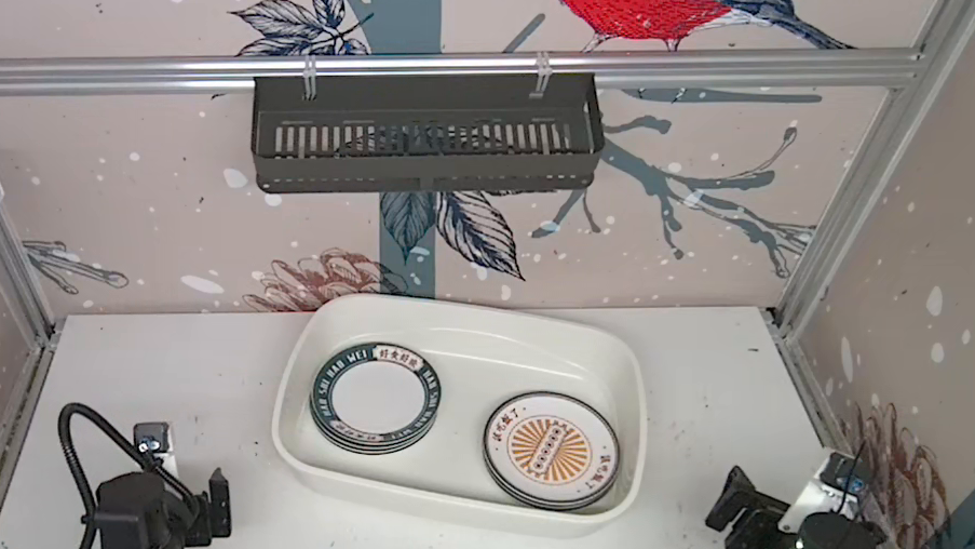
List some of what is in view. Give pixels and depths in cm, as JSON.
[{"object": "green rim plate", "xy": [377, 397], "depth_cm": 110.6}]
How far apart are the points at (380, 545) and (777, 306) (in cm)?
76.7
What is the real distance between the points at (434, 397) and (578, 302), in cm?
33.2
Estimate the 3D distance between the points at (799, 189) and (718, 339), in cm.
24.0
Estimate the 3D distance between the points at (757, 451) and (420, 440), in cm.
46.7
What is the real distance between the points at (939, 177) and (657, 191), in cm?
35.5
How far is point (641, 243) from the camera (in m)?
1.183
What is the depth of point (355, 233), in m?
1.168
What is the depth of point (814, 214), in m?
1.132
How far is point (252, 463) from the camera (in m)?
1.077
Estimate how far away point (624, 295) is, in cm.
125.6
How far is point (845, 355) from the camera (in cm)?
112.7
